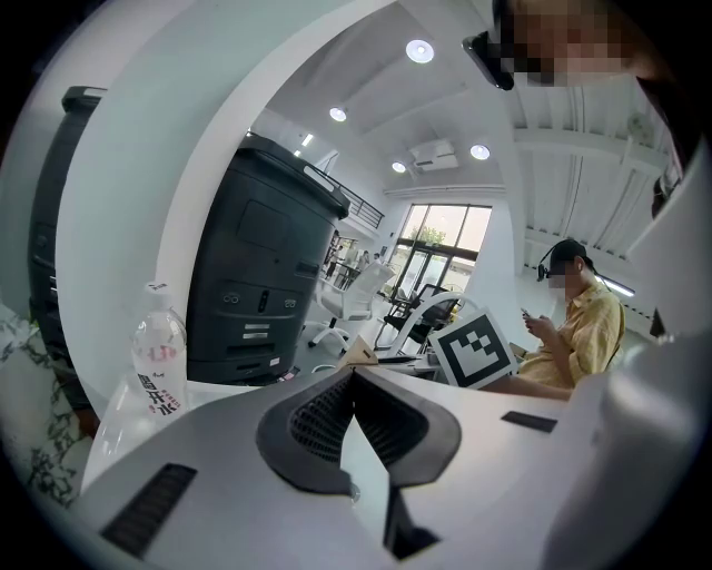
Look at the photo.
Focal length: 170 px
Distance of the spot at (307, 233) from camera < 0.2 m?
no
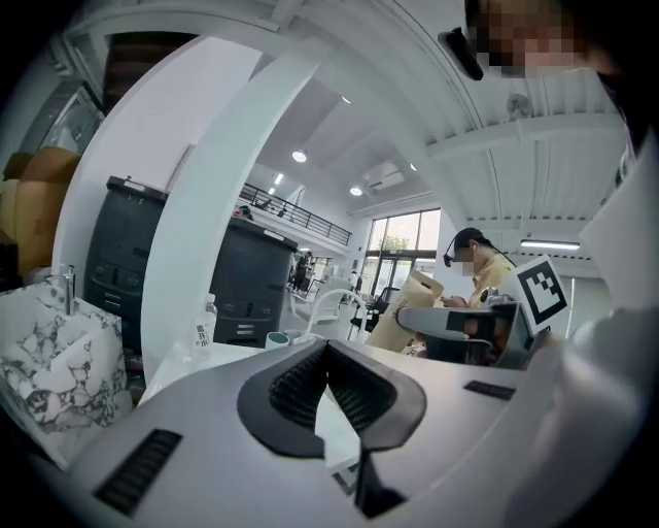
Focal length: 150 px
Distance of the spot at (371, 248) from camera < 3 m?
no
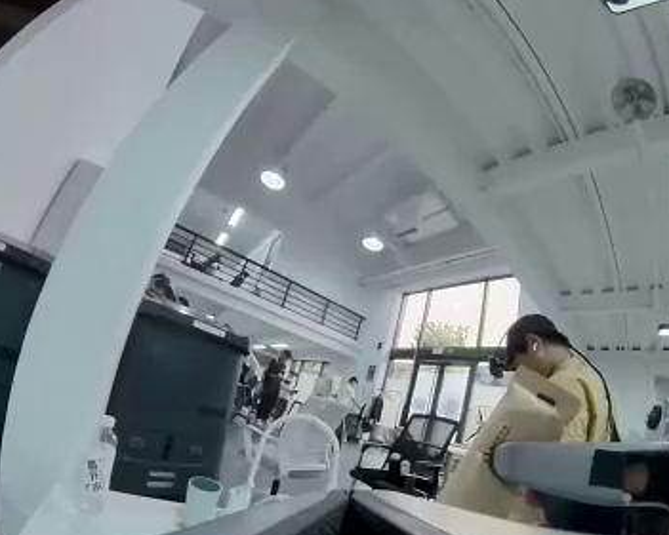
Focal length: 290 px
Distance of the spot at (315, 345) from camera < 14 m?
yes
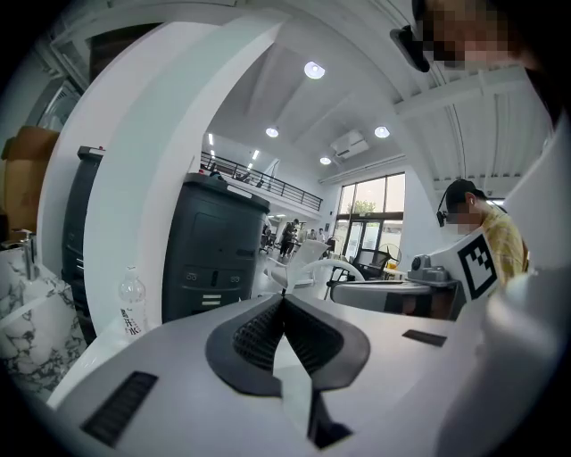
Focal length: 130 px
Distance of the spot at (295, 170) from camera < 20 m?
yes
